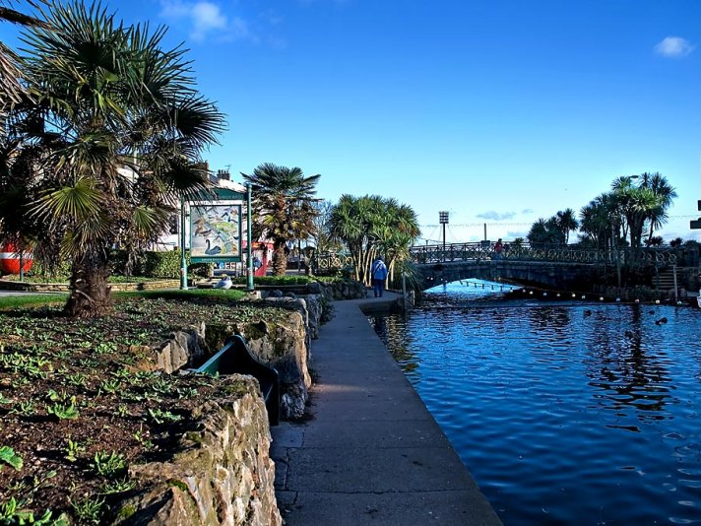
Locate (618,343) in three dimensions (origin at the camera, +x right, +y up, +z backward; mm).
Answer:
(7494, -2242, -15967)

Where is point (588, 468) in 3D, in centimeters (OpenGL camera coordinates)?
(271, -234, -651)

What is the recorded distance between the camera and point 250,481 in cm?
346

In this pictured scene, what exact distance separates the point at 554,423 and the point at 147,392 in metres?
6.15

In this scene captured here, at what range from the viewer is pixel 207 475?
109 inches

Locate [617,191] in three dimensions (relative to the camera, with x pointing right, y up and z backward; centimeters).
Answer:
(1885, 503, -4031)

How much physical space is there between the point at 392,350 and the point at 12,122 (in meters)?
9.90

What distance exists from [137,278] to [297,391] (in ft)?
64.1

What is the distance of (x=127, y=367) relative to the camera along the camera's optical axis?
5.07 metres

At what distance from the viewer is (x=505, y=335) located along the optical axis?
1797cm

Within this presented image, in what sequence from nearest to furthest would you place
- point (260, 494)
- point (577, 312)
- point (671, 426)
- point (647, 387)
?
1. point (260, 494)
2. point (671, 426)
3. point (647, 387)
4. point (577, 312)

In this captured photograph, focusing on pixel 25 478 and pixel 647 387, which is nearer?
pixel 25 478

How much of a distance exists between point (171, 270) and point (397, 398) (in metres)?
22.4

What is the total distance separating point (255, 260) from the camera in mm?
38490

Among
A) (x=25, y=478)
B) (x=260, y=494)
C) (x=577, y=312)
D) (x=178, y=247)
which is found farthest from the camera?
(x=178, y=247)

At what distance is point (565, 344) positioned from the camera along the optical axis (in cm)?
1586

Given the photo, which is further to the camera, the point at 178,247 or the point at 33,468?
the point at 178,247

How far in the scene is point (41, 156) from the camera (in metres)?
8.94

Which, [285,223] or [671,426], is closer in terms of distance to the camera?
[671,426]

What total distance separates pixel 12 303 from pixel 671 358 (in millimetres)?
14711

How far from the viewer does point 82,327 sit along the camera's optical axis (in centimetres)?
770

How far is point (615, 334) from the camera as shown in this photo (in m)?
18.0

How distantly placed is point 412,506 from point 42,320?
6410 mm
